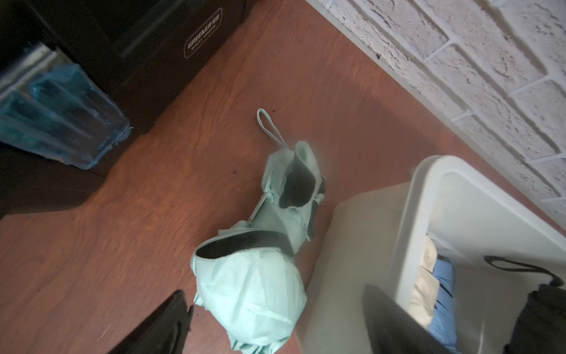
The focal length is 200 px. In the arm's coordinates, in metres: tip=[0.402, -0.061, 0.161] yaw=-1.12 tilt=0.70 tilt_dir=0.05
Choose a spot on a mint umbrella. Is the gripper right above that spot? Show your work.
Mint umbrella: at (251, 301)
Where the gripper would land: (255, 267)
Gap right in the image ≈ -0.001 m
Gap up in the image ≈ -0.024 m
Image right, in the arm's axes = (cos(yaw), sin(yaw)) = (cos(-1.12), sin(-1.12)) = (0.436, -0.900)
Image up, in the arm's axes = (-sin(yaw), cos(yaw)) = (0.900, 0.436)
Move = gap right × image right + gap up × image up = -0.001 × (0.436, -0.900) + (-0.024) × (0.900, 0.436) = (-0.022, -0.010) m
New position = tip + move = (0.402, -0.061) + (-0.022, -0.010) = (0.380, -0.071) m
Length of the move = √((-0.022)² + (-0.010)²) = 0.024 m
Lined up (within 0.02 m)? 0.024 ≥ 0.02, so no
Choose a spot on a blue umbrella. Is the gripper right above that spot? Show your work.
Blue umbrella: at (443, 306)
Where the gripper would land: (255, 267)
Gap right in the image ≈ 0.268 m
Gap up in the image ≈ -0.076 m
Image right, in the arm's axes = (cos(yaw), sin(yaw)) = (cos(-1.12), sin(-1.12)) = (0.436, -0.900)
Image up, in the arm's axes = (-sin(yaw), cos(yaw)) = (0.900, 0.436)
Move = gap right × image right + gap up × image up = 0.268 × (0.436, -0.900) + (-0.076) × (0.900, 0.436) = (0.048, -0.274) m
New position = tip + move = (0.402, -0.061) + (0.048, -0.274) = (0.450, -0.335) m
Length of the move = √(0.048² + (-0.274)²) = 0.278 m
Lined up (within 0.02 m)? 0.278 ≥ 0.02, so no
